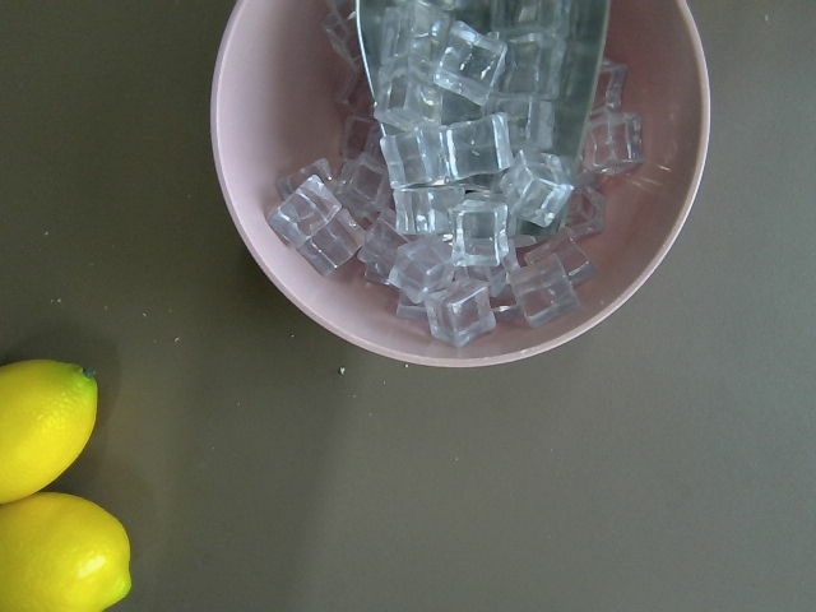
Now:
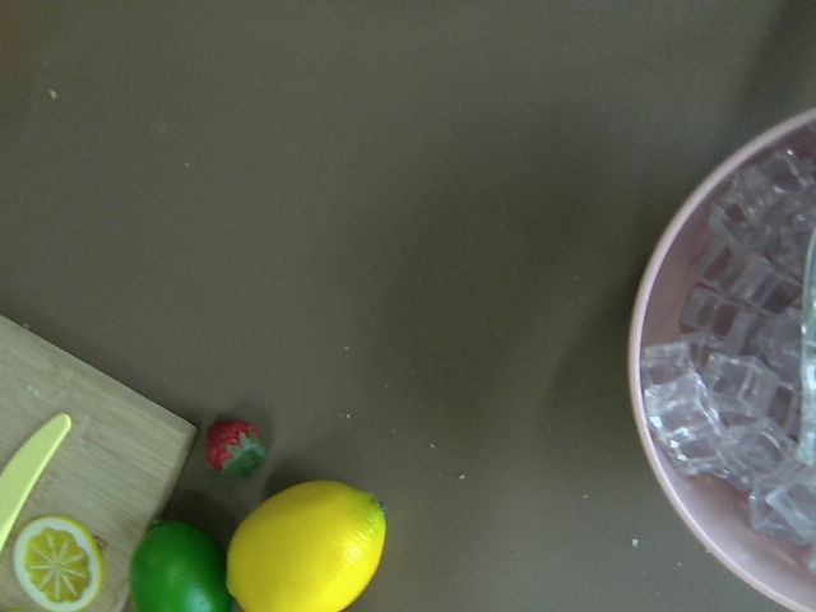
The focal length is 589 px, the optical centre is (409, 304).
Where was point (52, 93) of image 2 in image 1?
out of view
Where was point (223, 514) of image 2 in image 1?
out of view
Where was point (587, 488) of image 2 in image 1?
[293, 329]
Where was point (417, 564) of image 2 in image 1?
[150, 431]
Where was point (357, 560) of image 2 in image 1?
[56, 420]
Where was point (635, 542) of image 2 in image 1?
[342, 370]
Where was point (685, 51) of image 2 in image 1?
out of view
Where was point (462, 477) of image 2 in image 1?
[177, 339]
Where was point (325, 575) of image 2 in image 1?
[19, 436]
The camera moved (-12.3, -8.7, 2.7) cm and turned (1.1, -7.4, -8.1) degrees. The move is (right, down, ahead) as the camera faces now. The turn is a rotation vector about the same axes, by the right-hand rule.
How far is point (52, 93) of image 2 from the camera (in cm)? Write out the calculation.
Same point in image 1: out of view, so can't triangulate
Depth ≈ 36.8 cm
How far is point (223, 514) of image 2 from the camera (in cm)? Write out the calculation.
Same point in image 1: out of view, so can't triangulate
Depth ≈ 35.9 cm
